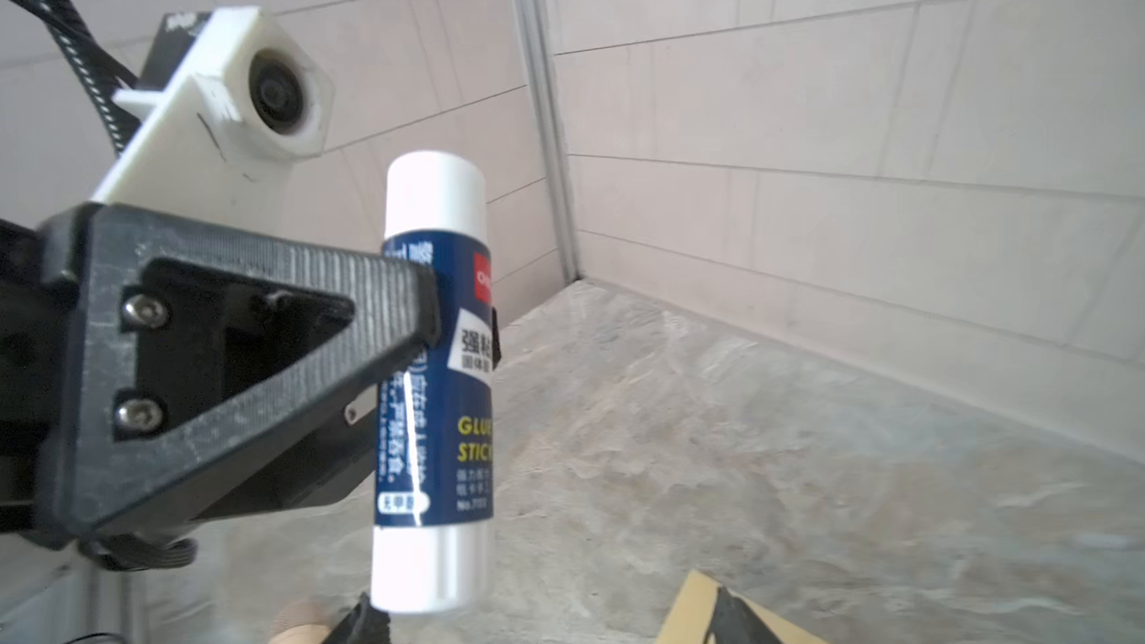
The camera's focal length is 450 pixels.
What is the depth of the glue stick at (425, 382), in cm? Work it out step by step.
Physical span ≈ 2.2 cm
Edge pixels: (384, 381), (491, 384)
Apparent span = √((491 - 384)² + (384 - 381)²) = 107 px
Depth = focal length · physical span / apparent span = 450 · 2.2 / 107 = 9.3 cm
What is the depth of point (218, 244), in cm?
9.7
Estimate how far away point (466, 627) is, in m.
0.383
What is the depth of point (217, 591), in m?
0.458
